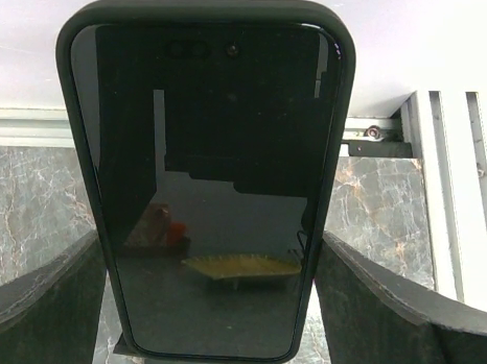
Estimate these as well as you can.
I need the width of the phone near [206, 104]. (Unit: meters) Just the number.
0.075
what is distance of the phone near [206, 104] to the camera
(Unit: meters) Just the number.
0.108
